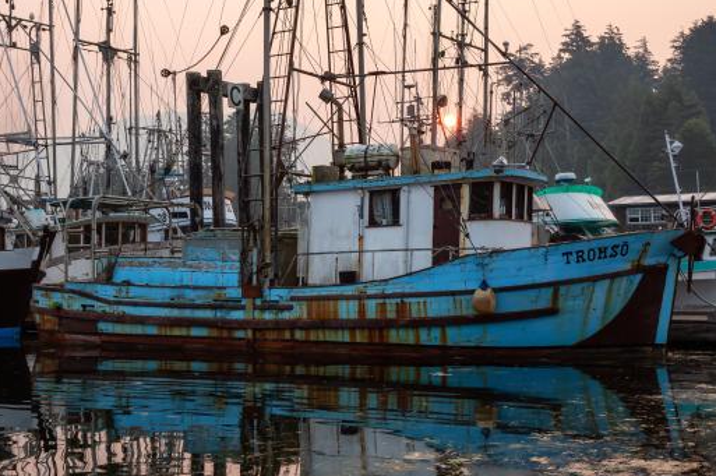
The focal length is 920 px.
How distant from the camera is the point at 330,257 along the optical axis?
64.4ft

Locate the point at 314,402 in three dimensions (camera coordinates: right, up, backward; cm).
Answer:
(-61, -230, -1280)

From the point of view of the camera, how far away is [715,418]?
11504 millimetres

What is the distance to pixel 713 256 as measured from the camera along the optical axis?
101 feet

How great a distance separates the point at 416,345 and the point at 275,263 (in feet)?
12.9

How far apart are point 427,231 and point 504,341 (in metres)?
2.76

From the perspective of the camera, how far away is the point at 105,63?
38958mm

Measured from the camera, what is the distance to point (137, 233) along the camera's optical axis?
27.6m

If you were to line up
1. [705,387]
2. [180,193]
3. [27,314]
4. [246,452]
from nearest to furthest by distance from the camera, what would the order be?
[246,452]
[705,387]
[27,314]
[180,193]

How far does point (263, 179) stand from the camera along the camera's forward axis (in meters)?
18.7

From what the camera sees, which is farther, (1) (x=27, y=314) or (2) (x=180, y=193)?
(2) (x=180, y=193)

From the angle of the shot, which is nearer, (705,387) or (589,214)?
(705,387)

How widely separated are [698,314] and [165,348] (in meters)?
12.9

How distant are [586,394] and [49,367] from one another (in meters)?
10.7

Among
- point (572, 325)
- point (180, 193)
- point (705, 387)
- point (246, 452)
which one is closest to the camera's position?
point (246, 452)

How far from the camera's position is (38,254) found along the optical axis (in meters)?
25.6

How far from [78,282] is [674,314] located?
14656mm

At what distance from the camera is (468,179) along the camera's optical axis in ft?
59.3

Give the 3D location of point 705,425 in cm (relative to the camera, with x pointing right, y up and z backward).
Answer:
(411, -221, -1099)

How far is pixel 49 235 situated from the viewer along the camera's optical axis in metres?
25.9

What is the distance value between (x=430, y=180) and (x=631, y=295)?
442cm

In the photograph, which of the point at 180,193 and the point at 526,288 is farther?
the point at 180,193

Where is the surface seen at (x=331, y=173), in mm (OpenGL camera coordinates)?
(-588, 1420, -20256)
